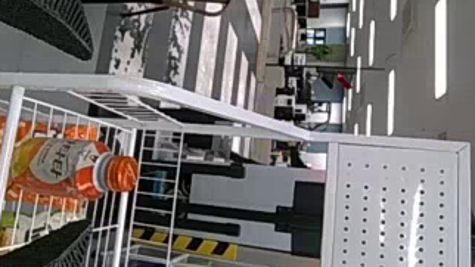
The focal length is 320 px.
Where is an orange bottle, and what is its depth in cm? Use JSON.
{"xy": [62, 167], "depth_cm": 32.2}
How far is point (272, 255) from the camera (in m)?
2.094
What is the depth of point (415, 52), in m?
4.670
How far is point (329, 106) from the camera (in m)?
8.259
